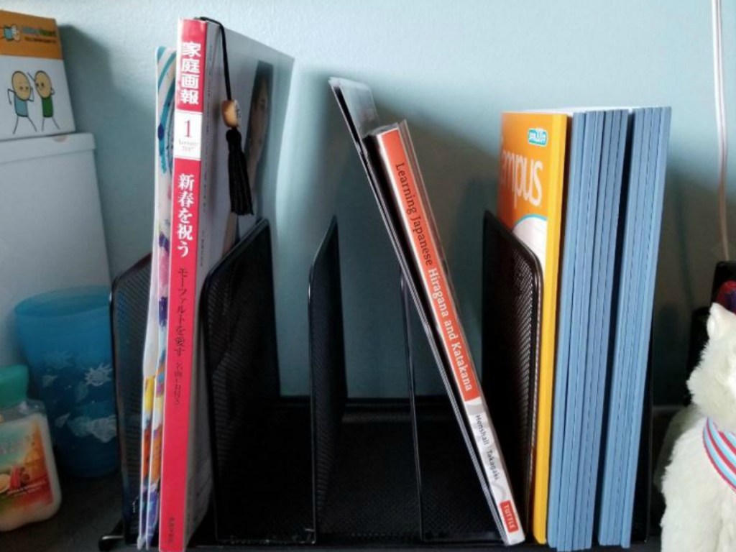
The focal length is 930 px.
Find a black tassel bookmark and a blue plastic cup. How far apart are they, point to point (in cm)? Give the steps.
Black tassel bookmark: at (234, 142), depth ≈ 53.6 cm
Blue plastic cup: at (73, 373), depth ≈ 63.4 cm
Offset in the image plane ≈ 19.0 cm
Depth offset = 63.4 - 53.6 = 9.8 cm
Total distance = √(offset in the image plane² + depth offset²) = √(19.0² + 9.8²) = 21.4 cm
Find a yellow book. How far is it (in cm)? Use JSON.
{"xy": [543, 236], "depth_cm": 52.0}
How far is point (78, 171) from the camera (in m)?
0.692
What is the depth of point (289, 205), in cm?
71.4
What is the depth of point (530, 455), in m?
0.539
